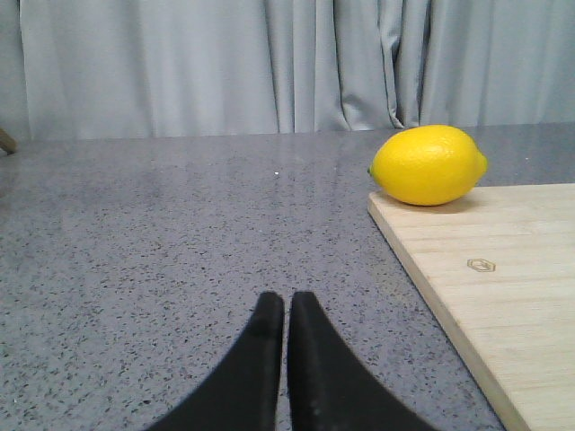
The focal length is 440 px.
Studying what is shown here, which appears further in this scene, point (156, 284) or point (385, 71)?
point (385, 71)

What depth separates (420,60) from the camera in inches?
26.87

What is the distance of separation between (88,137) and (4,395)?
52.7cm

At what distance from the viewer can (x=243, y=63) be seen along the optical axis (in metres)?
0.667

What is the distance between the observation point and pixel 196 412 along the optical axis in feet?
0.213

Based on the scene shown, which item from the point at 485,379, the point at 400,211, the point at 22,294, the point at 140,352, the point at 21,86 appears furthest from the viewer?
the point at 21,86

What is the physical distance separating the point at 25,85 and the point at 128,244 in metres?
0.423

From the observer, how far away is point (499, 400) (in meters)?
0.195

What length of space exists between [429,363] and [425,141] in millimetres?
178

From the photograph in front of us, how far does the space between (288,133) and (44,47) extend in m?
0.367

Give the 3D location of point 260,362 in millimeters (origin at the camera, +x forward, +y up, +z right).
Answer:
(80, -30, -5)

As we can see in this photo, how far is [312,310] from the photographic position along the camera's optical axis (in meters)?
0.101

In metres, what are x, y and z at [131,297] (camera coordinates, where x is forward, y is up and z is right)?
(0.290, -0.065, -0.102)

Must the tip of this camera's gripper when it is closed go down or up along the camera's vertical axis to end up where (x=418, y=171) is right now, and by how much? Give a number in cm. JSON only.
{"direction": "up", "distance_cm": 5.3}

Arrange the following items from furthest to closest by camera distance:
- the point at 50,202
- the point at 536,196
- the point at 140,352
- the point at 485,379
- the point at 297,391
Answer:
the point at 50,202
the point at 536,196
the point at 140,352
the point at 485,379
the point at 297,391

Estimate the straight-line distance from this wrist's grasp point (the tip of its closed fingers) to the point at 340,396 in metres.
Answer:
0.047

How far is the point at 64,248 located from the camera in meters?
0.356

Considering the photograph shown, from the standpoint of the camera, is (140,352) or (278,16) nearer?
(140,352)

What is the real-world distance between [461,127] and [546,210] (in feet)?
1.295

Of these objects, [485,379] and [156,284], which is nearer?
[485,379]

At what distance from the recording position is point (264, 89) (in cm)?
68.6

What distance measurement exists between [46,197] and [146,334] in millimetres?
274

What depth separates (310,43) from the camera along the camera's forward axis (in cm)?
66.1

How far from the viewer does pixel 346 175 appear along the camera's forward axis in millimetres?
515

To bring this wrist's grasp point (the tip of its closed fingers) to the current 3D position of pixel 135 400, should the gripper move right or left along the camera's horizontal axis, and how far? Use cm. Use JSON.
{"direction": "left", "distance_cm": 7.2}

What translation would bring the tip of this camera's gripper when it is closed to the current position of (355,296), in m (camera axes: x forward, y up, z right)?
(0.171, -0.031, 0.044)

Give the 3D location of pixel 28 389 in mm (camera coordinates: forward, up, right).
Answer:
(219, -94, -128)
